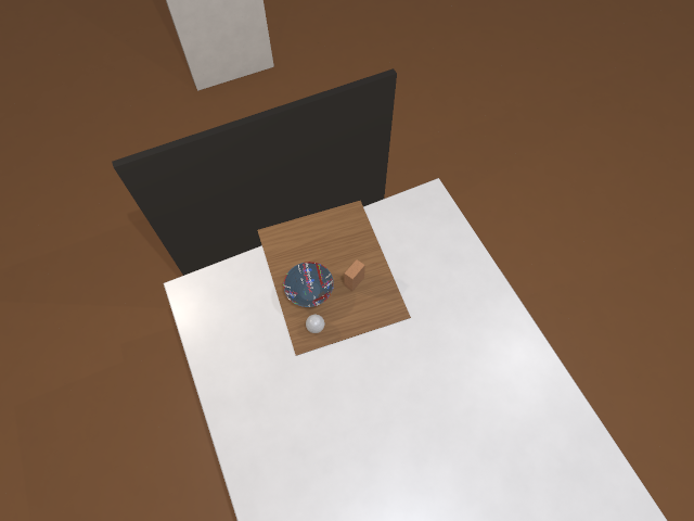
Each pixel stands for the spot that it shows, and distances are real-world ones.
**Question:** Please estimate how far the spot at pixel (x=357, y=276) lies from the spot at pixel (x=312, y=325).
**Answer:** 5.5 inches

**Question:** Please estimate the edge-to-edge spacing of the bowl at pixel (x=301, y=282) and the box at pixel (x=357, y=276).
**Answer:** 0.9 inches

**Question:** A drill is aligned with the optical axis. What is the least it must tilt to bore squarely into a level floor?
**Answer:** 28 deg

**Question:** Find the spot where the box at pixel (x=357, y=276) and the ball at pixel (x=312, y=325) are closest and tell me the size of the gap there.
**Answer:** 3.7 inches

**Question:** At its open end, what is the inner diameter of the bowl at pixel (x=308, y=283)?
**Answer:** 4.1 inches

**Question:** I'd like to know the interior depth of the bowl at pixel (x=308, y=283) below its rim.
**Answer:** 1.4 inches

